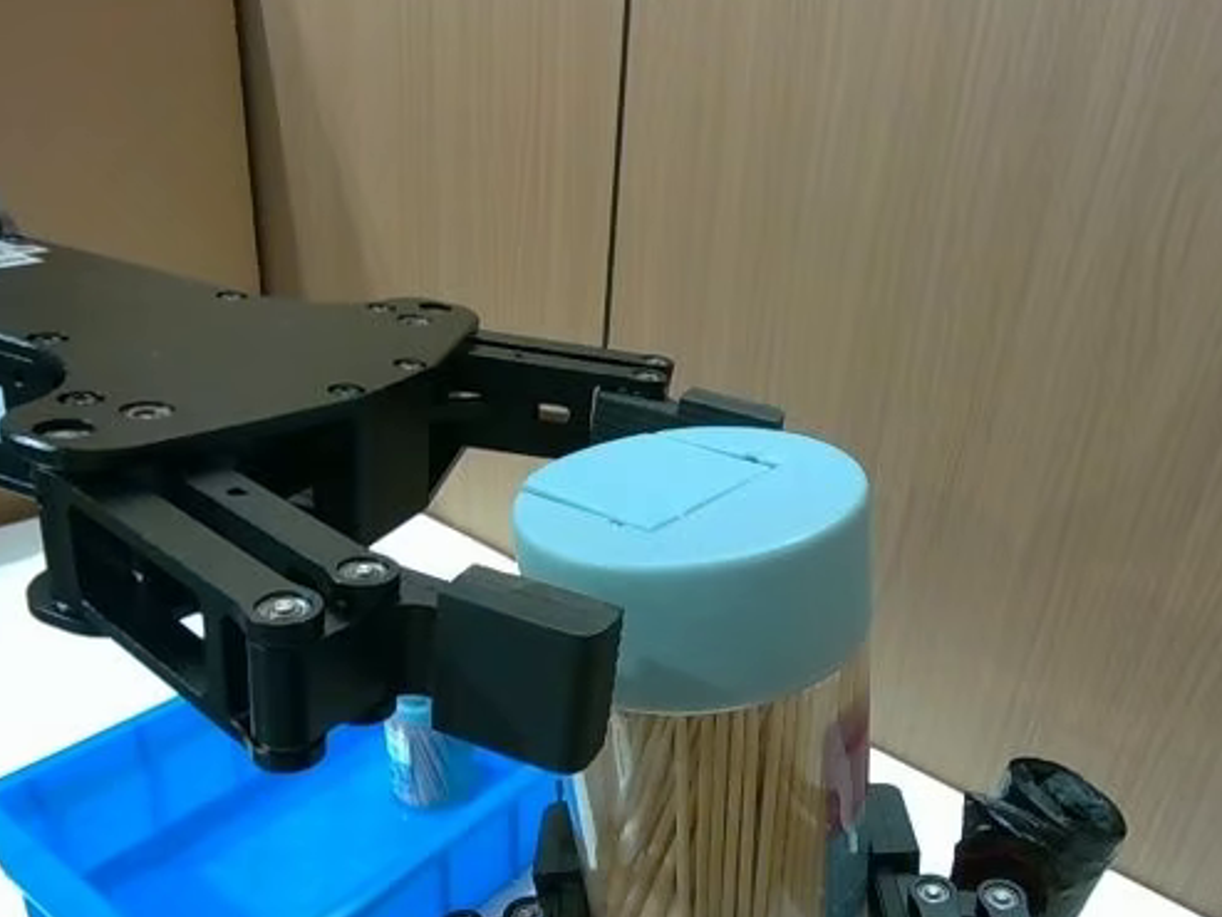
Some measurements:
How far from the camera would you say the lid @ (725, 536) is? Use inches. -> From the lens, the lid @ (725, 536) is about 4.3 inches away.
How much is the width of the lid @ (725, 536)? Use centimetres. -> Side to side, the width of the lid @ (725, 536) is about 4.1 centimetres.
